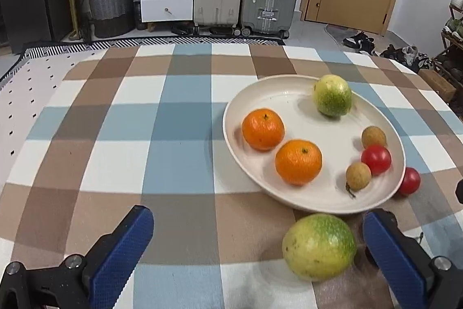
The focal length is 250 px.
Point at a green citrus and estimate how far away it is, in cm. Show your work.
Pixel: (332, 94)
Endpoints: (332, 74), (332, 118)
Apparent size = 118 - 74 = 44 px
Actual size ≈ 5.9 cm
Distance from the camera = focal length · actual size / apparent size = 250 · 5.9 / 44 = 33.5 cm
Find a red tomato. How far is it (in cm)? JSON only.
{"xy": [410, 180], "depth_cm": 24.6}
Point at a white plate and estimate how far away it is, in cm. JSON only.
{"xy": [289, 95], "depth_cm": 35.7}
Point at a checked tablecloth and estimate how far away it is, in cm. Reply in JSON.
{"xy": [166, 132], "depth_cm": 28.6}
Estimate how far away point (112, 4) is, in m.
1.411
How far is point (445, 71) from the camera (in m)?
1.424
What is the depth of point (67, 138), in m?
0.252
